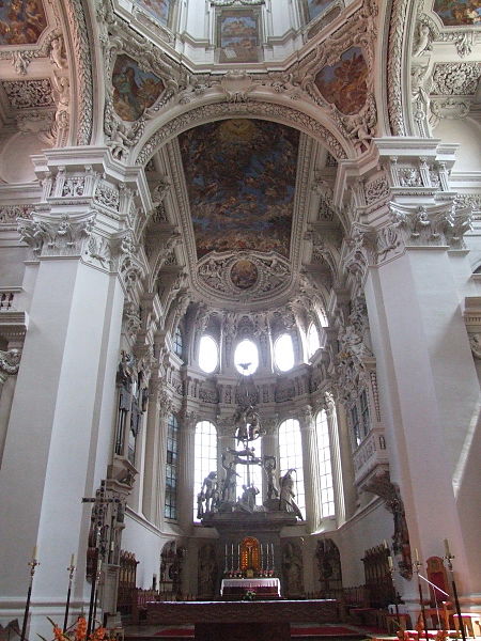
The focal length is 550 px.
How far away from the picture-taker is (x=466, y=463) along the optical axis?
9844 mm

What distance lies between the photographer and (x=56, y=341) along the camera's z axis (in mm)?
11031

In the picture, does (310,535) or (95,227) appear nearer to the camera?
(95,227)

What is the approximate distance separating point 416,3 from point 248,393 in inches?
615

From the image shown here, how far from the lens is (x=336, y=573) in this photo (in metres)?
18.6

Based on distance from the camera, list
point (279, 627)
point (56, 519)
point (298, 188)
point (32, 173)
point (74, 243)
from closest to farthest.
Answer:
1. point (279, 627)
2. point (56, 519)
3. point (74, 243)
4. point (32, 173)
5. point (298, 188)

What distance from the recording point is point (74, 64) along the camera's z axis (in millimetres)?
13438

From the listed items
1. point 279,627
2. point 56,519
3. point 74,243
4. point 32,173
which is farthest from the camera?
point 32,173

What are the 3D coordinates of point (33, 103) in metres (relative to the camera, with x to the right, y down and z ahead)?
(-5.57, -5.86, 14.80)

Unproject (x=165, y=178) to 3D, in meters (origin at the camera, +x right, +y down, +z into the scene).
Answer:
(-2.35, -4.41, 17.11)

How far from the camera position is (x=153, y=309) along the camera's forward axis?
17859 millimetres

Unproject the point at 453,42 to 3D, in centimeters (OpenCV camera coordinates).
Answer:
(534, -698, 1377)

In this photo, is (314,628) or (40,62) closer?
(314,628)

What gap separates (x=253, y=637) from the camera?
8.02 metres

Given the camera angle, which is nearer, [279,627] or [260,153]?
[279,627]

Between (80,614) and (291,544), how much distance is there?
12.6 metres

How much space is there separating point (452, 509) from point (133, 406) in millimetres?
7754

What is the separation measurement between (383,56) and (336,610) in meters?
13.3

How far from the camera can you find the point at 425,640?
6.49 metres

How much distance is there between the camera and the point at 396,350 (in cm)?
1116

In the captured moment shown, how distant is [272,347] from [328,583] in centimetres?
1002

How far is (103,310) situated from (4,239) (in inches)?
134

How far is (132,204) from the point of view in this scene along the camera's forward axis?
535 inches
